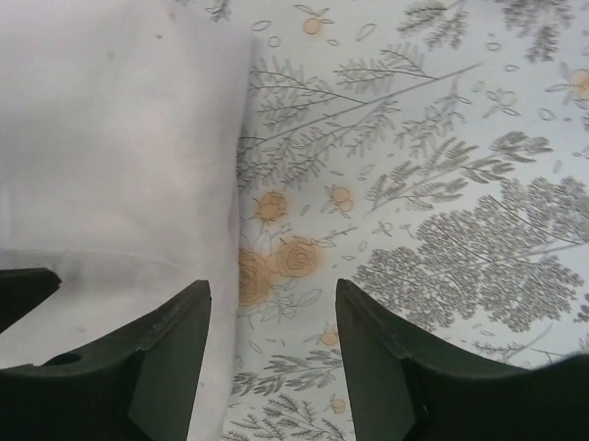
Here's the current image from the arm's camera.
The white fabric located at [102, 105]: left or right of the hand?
left
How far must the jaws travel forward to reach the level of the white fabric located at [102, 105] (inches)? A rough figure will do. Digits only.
3
